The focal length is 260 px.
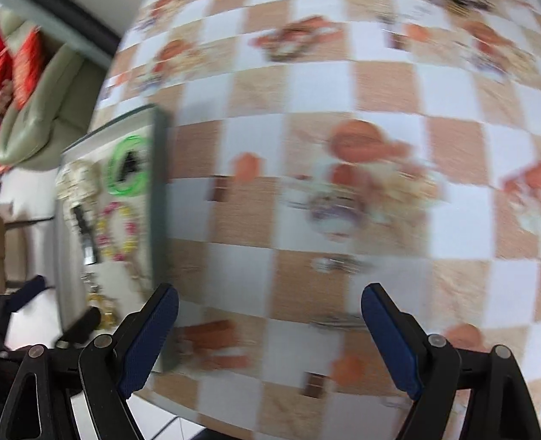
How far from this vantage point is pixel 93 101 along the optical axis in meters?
0.885

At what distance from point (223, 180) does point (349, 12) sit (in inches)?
9.94

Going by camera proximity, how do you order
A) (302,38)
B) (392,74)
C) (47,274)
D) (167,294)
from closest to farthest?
(167,294) < (392,74) < (302,38) < (47,274)

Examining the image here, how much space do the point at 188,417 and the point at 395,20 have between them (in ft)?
1.695

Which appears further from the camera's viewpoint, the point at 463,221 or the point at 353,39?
the point at 353,39

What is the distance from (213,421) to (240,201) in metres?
0.240

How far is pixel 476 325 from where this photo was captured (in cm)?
16.4

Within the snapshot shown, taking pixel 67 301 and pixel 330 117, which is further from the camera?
pixel 67 301

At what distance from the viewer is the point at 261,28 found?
10.37 inches

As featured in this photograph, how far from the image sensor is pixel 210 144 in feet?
0.857

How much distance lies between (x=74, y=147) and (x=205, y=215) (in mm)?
261

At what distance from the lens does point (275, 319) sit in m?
0.220

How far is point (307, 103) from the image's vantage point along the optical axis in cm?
23.4

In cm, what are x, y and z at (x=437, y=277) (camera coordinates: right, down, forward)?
(13.8, 4.8, 18.2)

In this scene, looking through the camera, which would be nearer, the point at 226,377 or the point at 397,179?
the point at 397,179

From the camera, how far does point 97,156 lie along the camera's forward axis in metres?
0.320

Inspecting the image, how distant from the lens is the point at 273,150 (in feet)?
0.783

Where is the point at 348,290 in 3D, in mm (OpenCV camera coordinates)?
(64, 58, 204)

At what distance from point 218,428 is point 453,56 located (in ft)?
1.567

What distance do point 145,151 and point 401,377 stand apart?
0.317 metres

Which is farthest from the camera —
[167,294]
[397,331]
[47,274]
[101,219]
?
[47,274]

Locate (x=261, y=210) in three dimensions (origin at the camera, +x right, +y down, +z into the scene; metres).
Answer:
(-0.008, -0.008, 0.235)

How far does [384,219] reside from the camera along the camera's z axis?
20.2cm
